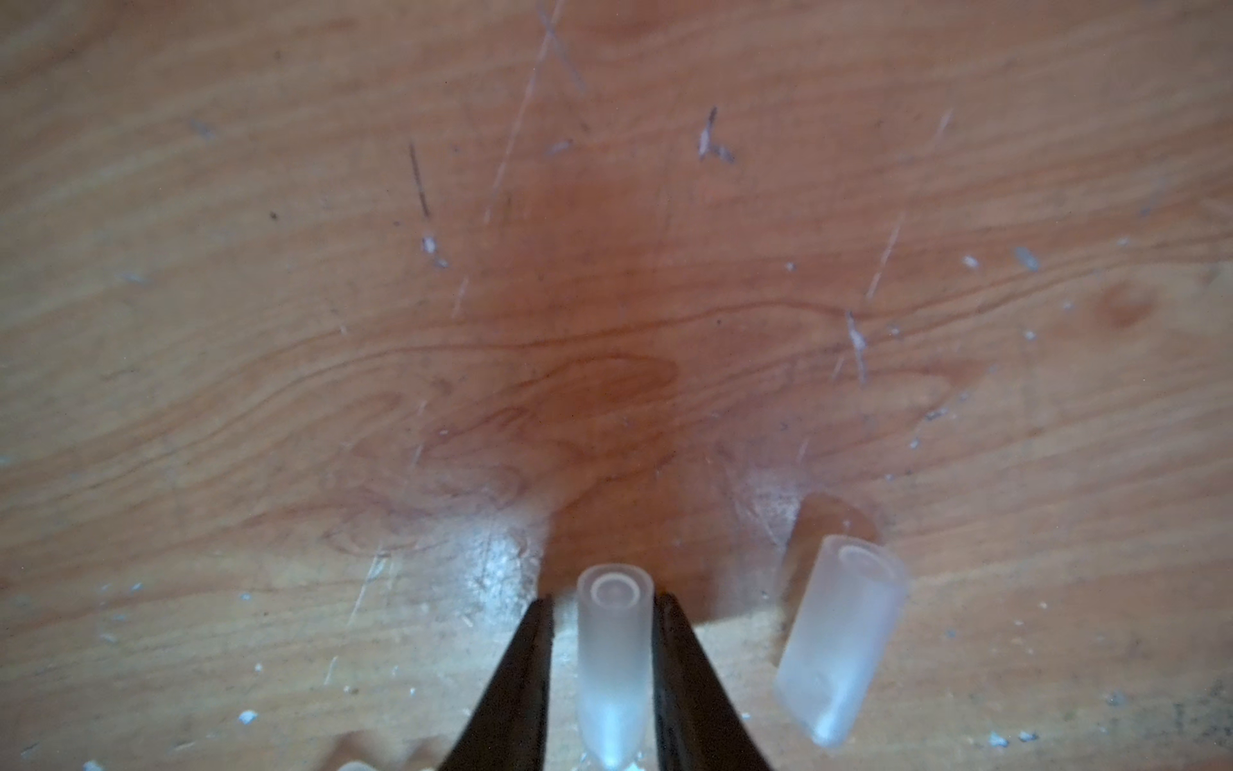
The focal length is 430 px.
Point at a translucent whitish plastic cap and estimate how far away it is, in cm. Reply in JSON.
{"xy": [815, 665], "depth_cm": 8.8}
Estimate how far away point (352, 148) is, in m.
0.075
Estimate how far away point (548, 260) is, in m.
0.078
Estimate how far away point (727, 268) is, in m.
0.078
